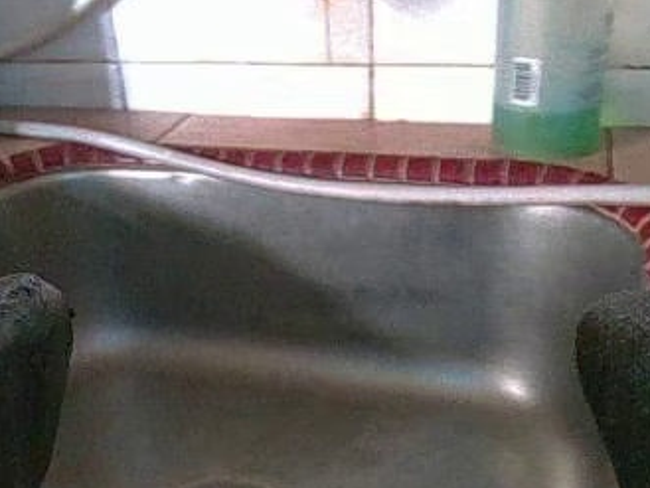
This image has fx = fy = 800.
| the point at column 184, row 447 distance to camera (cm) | 49.1 |
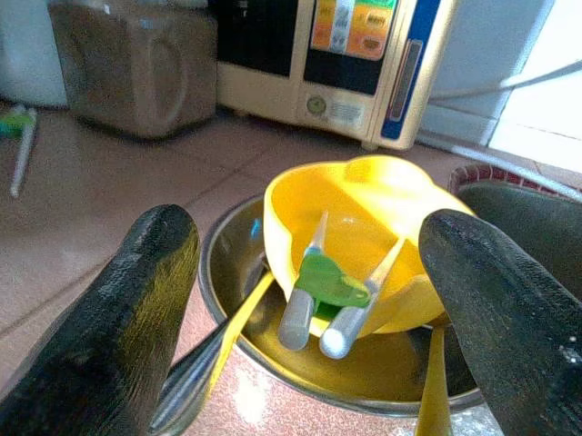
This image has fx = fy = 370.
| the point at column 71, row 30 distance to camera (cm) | 29.0 |
